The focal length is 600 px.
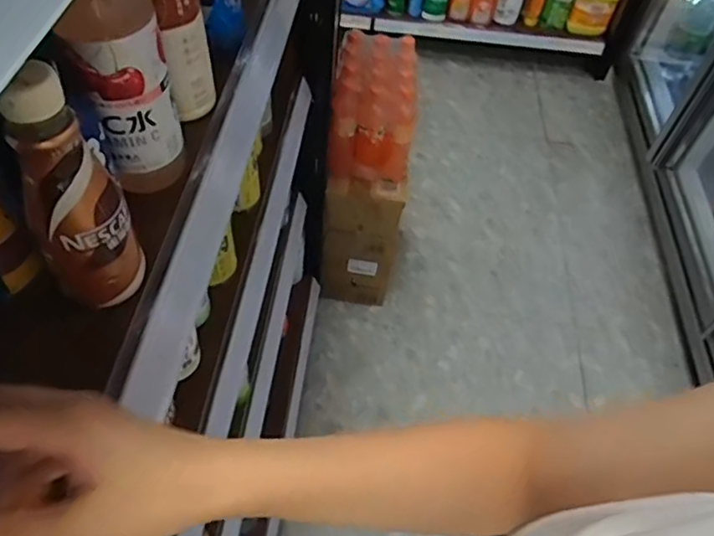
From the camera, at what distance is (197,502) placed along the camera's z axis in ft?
0.922

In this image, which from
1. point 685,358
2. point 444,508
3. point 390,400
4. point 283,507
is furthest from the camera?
point 685,358

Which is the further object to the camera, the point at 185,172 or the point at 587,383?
the point at 587,383

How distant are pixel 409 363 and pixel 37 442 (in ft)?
4.800

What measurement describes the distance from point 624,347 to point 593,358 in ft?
0.303

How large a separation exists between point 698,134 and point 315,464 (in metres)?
2.106

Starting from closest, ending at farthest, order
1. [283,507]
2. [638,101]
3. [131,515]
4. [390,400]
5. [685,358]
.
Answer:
[131,515] < [283,507] < [390,400] < [685,358] < [638,101]

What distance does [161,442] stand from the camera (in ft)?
0.932

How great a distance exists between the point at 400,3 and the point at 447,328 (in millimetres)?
1568

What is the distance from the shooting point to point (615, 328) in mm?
1816

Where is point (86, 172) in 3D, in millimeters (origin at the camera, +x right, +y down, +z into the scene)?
(-152, -54, 329)

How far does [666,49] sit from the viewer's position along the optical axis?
8.059 feet

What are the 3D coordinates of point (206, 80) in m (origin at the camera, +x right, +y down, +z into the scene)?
(-0.130, -0.162, 0.510)

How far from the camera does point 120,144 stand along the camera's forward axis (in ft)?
1.367

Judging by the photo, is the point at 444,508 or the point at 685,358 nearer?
the point at 444,508

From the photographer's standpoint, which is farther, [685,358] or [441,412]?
[685,358]

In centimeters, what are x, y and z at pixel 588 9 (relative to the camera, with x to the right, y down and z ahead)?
(94.4, -105.7, 248.7)

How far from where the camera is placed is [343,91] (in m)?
1.269

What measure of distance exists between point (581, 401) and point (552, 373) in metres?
0.127

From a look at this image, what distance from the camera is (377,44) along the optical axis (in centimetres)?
139.8

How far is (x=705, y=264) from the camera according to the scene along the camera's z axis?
200.9 cm

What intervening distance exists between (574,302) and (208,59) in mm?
1700

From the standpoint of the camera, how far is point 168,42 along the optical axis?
0.454m
